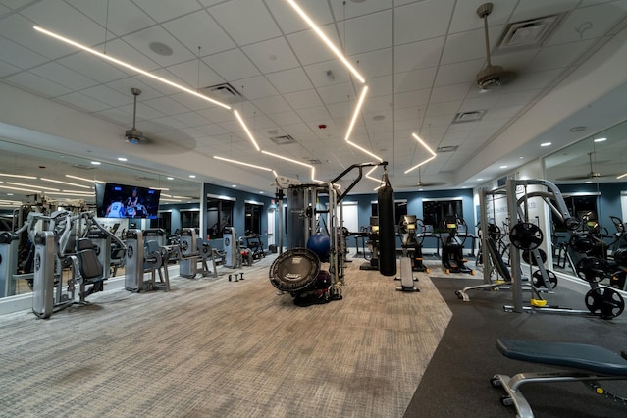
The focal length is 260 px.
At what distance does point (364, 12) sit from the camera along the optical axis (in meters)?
2.66

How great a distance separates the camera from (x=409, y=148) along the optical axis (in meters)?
7.42

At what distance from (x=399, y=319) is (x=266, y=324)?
182 cm

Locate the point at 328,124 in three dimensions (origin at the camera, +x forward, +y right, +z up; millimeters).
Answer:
(5567, 318, 1848)

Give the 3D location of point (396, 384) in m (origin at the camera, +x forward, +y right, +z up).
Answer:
(2.11, 0.68, -1.44)

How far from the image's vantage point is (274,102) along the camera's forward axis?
181 inches

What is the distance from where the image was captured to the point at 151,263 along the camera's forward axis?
212 inches

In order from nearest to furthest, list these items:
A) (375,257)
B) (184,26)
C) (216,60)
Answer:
(184,26) → (216,60) → (375,257)

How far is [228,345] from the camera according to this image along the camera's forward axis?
2.81m

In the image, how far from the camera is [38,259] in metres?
3.86

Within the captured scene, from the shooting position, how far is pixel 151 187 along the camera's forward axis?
7277 mm

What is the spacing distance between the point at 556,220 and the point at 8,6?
374 inches

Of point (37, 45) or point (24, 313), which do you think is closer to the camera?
point (37, 45)

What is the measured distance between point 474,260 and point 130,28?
1105 cm

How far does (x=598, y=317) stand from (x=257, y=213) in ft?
36.3

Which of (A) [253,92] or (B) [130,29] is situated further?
(A) [253,92]

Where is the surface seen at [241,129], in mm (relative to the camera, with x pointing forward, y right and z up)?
(5805, -1628, 1817)

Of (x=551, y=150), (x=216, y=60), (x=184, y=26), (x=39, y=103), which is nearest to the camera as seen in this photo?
(x=184, y=26)

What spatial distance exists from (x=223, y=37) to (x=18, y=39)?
7.93 feet

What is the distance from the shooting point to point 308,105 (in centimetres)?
471

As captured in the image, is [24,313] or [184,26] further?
[24,313]

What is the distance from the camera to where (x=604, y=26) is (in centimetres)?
291

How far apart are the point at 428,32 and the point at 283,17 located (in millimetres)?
1667
